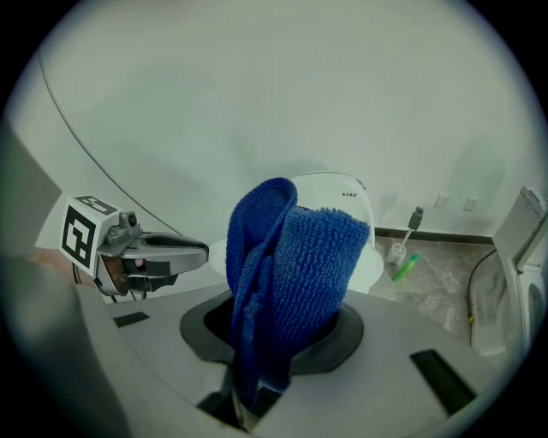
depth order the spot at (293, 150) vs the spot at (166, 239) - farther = the spot at (293, 150)
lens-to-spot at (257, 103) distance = 54.5 cm
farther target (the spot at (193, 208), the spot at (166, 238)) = the spot at (193, 208)
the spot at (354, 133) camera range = 47.9 cm
